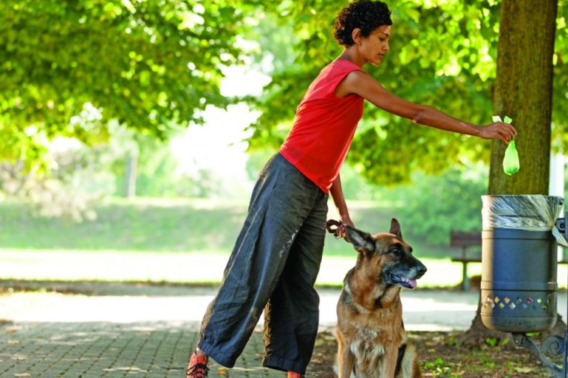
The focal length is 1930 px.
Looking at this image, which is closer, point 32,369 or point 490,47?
point 32,369

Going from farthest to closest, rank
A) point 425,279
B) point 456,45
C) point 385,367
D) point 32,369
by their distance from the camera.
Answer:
point 425,279 → point 456,45 → point 32,369 → point 385,367

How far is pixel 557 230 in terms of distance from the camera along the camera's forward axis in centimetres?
1157

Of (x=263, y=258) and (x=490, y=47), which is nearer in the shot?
(x=263, y=258)

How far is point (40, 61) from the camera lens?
1377 inches

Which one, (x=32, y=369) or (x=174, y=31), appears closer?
(x=32, y=369)

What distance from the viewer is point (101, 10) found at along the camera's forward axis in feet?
101

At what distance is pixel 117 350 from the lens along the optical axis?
58.6 feet

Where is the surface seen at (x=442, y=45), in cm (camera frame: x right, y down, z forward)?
(210, -191, 2560)

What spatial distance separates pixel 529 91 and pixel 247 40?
871 inches

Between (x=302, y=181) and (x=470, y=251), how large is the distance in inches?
2288

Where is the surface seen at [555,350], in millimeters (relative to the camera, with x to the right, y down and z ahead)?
(1657, 986, 11782)

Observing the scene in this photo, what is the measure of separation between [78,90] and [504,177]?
18.7m

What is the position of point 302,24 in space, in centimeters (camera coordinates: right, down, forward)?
(26, -229, 2688)

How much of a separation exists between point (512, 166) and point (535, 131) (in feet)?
15.1

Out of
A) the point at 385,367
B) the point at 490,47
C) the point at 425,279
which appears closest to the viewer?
the point at 385,367

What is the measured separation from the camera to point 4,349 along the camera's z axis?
1747 centimetres

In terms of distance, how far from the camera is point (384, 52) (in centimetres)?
1185

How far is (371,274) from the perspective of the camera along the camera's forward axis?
11455 mm

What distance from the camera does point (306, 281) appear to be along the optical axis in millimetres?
12435

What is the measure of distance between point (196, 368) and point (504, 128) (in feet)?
9.07

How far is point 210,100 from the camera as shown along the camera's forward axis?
3514 centimetres

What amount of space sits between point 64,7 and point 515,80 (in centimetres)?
1366
